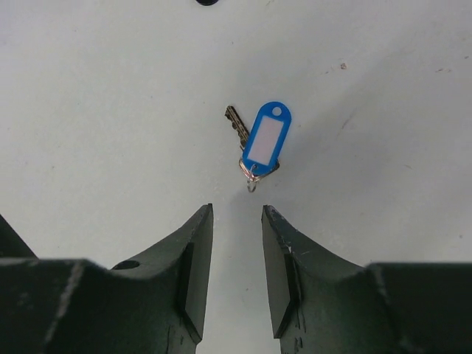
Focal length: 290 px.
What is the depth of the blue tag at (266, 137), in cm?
18.7
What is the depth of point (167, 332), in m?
0.066
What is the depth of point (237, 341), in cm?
19.0
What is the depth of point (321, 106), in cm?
18.3
